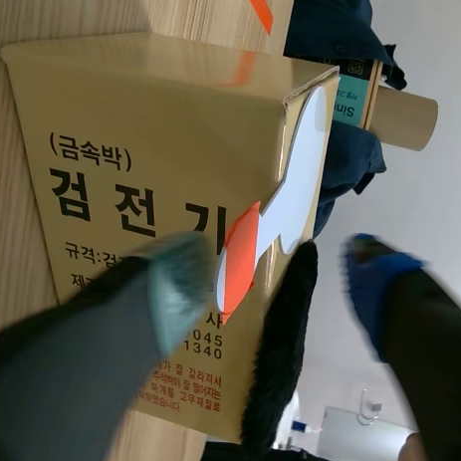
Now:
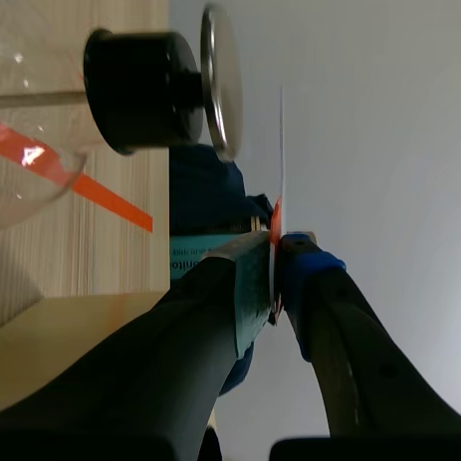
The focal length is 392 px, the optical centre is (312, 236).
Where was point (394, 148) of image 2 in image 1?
out of view
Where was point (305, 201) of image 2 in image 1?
[424, 75]
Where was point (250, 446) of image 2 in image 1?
hidden
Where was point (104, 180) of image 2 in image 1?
out of view
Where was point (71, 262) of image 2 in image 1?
[186, 12]
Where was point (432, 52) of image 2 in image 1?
out of view
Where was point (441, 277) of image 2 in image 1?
out of view
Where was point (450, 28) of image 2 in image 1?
out of view
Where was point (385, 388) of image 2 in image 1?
on the gripper
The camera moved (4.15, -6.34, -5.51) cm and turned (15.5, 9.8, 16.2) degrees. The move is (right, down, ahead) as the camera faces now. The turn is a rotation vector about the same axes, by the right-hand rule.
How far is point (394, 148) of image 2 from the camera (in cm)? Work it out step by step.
Same point in image 1: out of view, so can't triangulate
Depth ≈ 104.1 cm
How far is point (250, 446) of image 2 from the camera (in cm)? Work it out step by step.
Same point in image 1: hidden, so can't triangulate
Depth ≈ 181.9 cm
